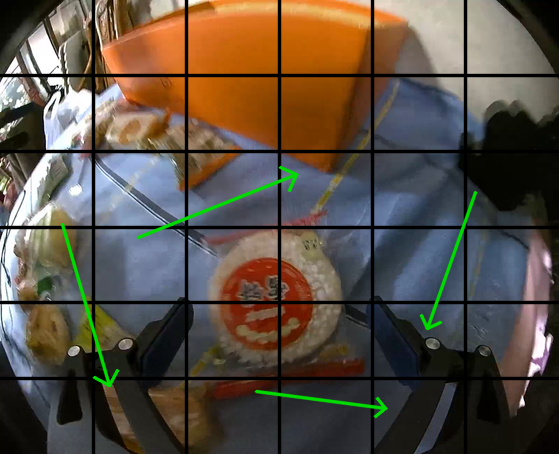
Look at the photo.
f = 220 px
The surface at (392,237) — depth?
approximately 0.131 m
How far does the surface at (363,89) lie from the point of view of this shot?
approximately 0.100 m
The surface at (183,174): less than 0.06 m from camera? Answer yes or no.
no
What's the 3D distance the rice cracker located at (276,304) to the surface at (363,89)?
approximately 0.132 m
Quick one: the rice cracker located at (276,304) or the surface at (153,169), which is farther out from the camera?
the surface at (153,169)
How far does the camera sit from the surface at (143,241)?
approximately 0.133 m
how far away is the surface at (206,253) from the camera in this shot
approximately 0.129 m
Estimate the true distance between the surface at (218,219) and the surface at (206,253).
approximately 0.024 m
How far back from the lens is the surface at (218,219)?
approximately 0.137 m
